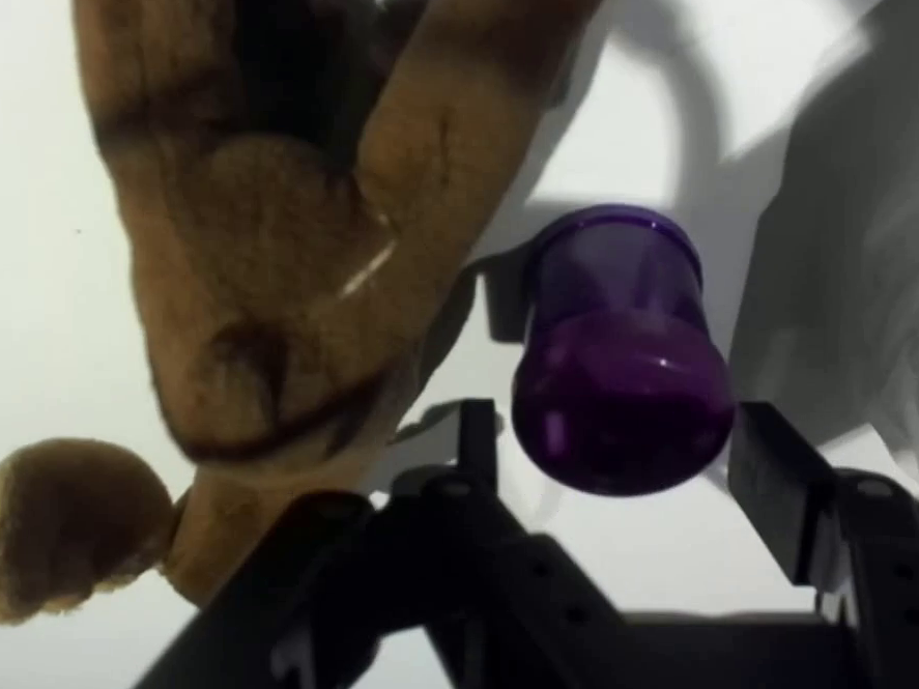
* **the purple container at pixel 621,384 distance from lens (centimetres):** 14.6
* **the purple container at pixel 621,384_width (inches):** 1.6
